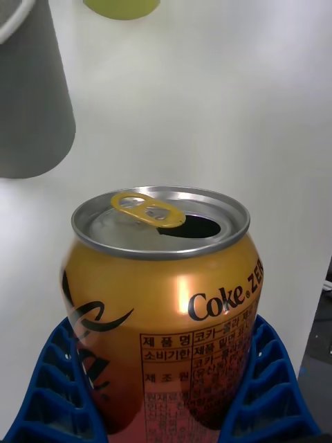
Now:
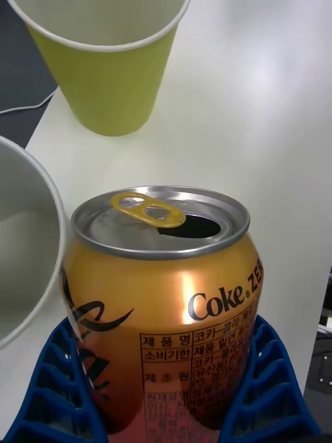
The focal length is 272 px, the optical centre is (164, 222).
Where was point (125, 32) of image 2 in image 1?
out of view
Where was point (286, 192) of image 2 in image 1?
[305, 91]
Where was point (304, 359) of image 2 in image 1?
[319, 266]
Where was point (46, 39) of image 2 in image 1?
out of view
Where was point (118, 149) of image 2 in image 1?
[122, 32]
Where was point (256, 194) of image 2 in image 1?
[271, 90]
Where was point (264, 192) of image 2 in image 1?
[281, 89]
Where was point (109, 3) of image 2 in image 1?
out of view
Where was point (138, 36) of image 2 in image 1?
out of view
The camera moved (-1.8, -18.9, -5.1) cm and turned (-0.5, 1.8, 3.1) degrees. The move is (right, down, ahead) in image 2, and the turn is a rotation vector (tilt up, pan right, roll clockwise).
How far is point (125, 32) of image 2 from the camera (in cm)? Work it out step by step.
In image 1: out of view, so can't triangulate
Depth by eye ≈ 45.8 cm
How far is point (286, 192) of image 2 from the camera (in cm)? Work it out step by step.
In image 1: (305, 91)
Lens distortion: small
Corrected for the turn = (305, 91) rotated by (0.5, -1.8, -3.1) degrees = (288, 83)
Parallax in y = 83 - 192 = -109 px
Pixels from centre = 83 - 222 = -139 px
Depth = (focal length * move down - pixels from centre * move ahead) / parallax = (272 * (-18.9) - (-139) * (-5.1)) / (-109) = (-5140.8 - 708.9) / (-109) = -5849.7 / (-109) = 53.7 cm
